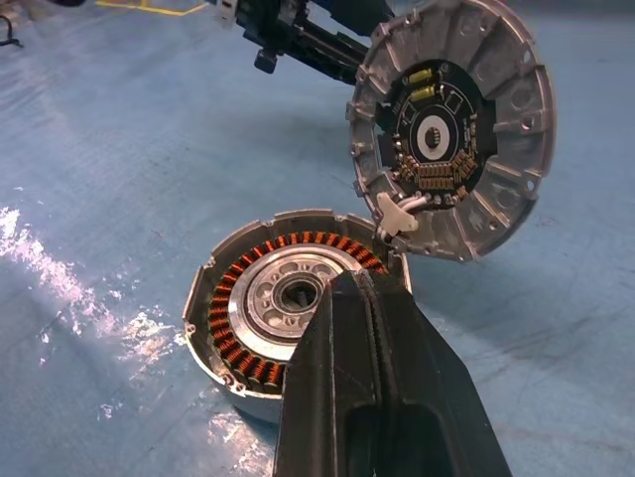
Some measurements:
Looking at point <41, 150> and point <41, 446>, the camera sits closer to point <41, 446>.
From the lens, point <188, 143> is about 33.3 centimeters away.
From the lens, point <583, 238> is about 20.5 centimeters away.
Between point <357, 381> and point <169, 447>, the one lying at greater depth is point <169, 447>.
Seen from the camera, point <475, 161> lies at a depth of 13.9 centimeters.
